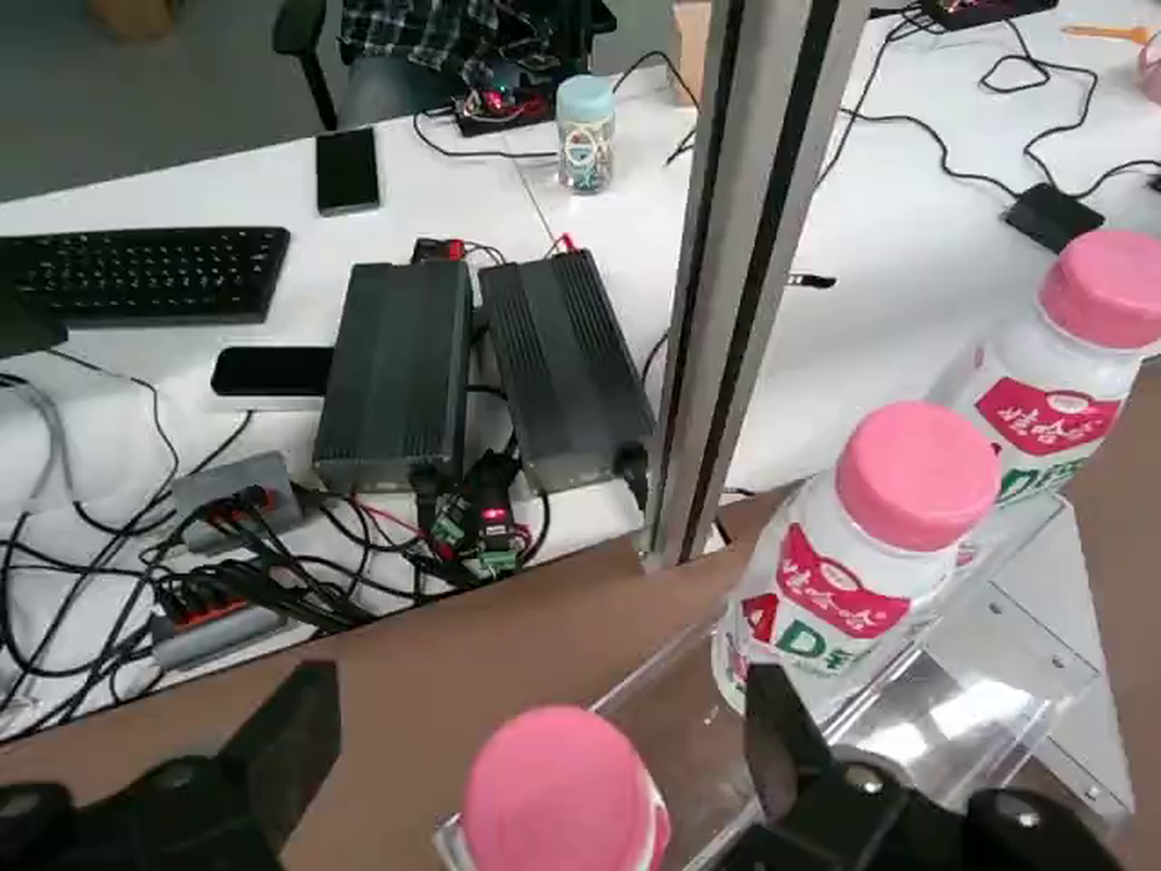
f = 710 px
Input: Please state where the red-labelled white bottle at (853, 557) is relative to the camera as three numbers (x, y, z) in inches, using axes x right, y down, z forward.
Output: (3.2, 1.3, 8.2)
